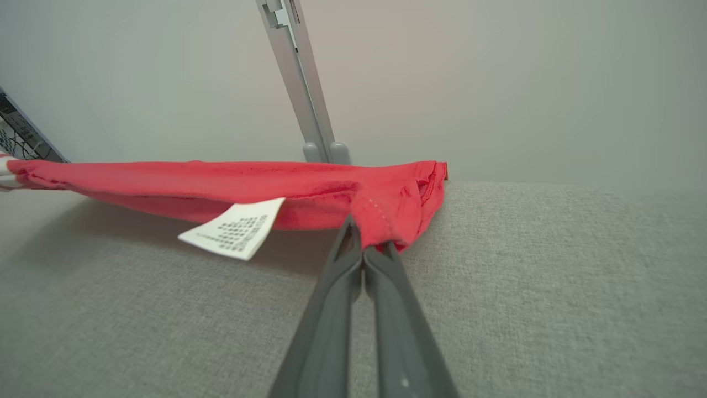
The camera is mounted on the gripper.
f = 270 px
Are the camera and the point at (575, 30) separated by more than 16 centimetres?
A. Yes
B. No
A.
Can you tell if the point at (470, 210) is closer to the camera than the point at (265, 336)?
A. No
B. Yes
A.
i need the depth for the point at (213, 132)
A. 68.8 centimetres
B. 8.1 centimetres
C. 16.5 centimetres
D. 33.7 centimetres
A.
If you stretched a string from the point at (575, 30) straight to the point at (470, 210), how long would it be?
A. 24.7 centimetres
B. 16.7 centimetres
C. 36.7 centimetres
C.
